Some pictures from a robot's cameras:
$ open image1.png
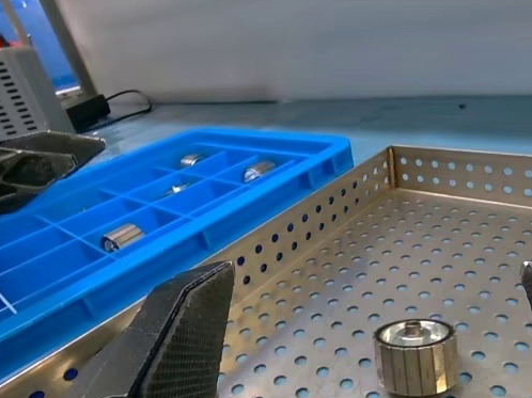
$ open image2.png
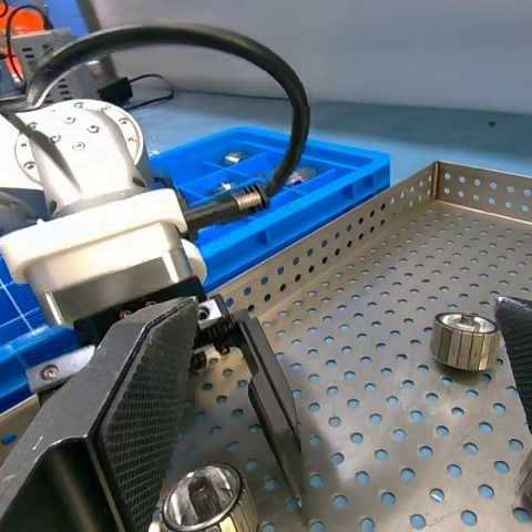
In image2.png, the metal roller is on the right.
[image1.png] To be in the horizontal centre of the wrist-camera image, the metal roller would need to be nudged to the left.
